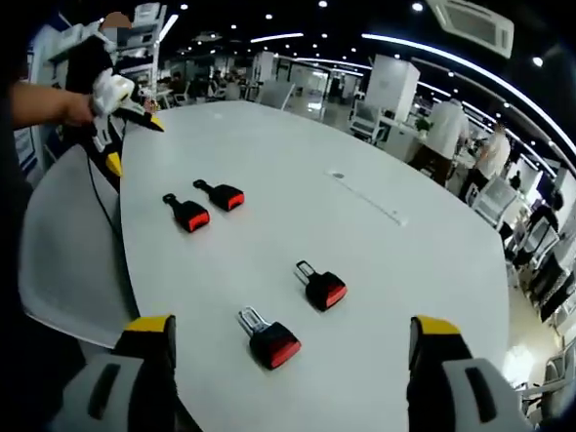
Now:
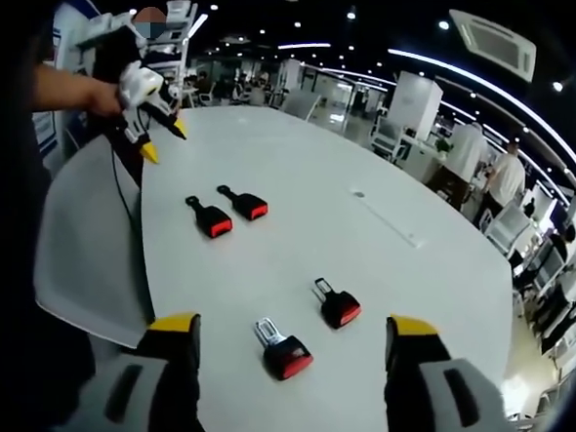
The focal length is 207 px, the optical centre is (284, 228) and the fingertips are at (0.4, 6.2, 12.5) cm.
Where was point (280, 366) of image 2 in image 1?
[268, 355]
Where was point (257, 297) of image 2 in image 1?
[239, 286]
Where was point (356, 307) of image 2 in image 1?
[342, 287]
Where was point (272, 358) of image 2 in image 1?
[259, 346]
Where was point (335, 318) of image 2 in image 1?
[320, 300]
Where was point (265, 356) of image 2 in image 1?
[251, 345]
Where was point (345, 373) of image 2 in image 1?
[336, 355]
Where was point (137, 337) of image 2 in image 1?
[115, 338]
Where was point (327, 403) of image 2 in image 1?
[320, 389]
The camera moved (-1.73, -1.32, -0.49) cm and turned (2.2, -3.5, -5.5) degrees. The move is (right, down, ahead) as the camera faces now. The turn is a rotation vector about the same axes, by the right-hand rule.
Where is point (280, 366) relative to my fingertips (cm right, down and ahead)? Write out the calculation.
Same point in image 1: (268, 355)
Lens distortion: too large to triangulate
Estimated depth ≈ 19.8 cm
Right of the camera ≈ -0.4 cm
Down from the camera ≈ 15.9 cm
From the fingertips = (right, down, depth) - fingertips = (-0.4, 15.9, 19.8) - (0.4, 6.2, 12.5) = (-0.8, 9.7, 7.3) cm
Between the fingers? no
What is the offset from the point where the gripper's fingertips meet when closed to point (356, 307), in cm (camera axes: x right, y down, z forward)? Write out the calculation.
Same point in image 1: (342, 287)
Lens distortion: small
Without the rotation = (342, 287) rotated by (-2.2, 3.5, 5.5) degrees = (350, 303)
Parallax in x = 350 - 356 = -6 px, too small to triangulate
Estimated depth ≈ 27.7 cm
Right of the camera ≈ 10.7 cm
Down from the camera ≈ 11.8 cm
From the fingertips = (right, down, depth) - fingertips = (10.7, 11.8, 27.7) - (0.4, 6.2, 12.5) = (10.3, 5.6, 15.2) cm
Between the fingers? no
